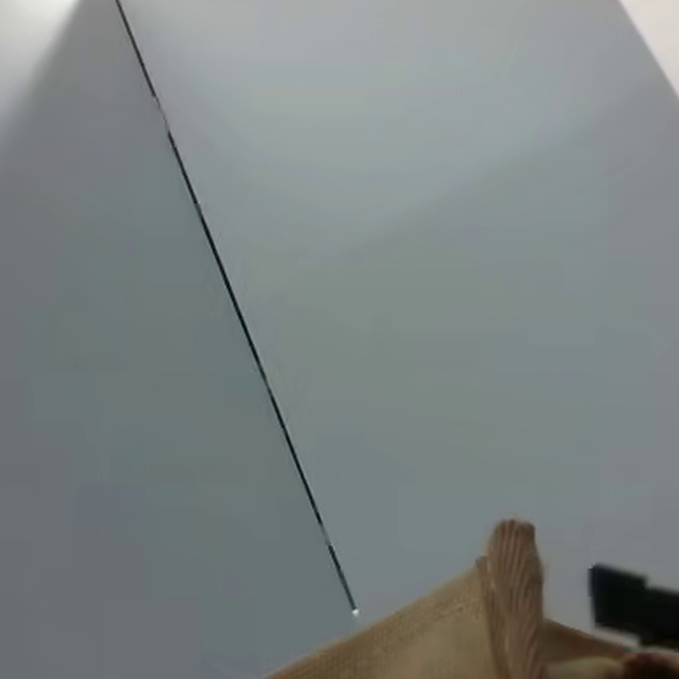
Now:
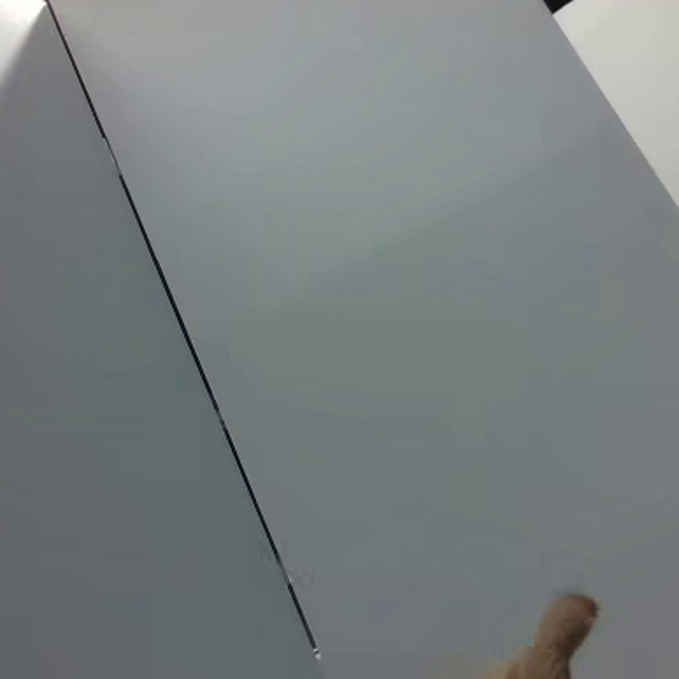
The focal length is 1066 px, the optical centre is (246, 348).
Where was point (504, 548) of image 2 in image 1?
[545, 512]
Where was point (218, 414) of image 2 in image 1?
[263, 375]
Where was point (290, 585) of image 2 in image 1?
[330, 546]
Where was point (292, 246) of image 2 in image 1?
[340, 209]
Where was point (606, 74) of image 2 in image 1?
[664, 38]
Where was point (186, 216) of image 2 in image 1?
[235, 177]
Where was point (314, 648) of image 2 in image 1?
[354, 608]
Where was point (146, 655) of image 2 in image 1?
[189, 605]
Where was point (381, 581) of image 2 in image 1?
[421, 542]
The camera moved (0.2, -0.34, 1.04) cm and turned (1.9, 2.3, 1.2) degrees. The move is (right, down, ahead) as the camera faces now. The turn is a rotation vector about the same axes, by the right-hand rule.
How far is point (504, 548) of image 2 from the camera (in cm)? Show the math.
Same point in image 1: (545, 512)
Lens distortion: small
Corrected for the turn = (545, 512) rotated by (-1.9, -2.3, -1.2) degrees = (505, 541)
Disparity in y = 541 − 548 = -7 px, too small to triangulate
Estimated depth ≈ 85.1 cm
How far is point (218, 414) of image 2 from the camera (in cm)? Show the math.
Same point in image 1: (263, 375)
Lens distortion: small
Corrected for the turn = (263, 375) rotated by (-1.9, -2.3, -1.2) degrees = (221, 411)
Disparity in x = 221 − 218 = 3 px, too small to triangulate
Estimated depth ≈ 100.0 cm
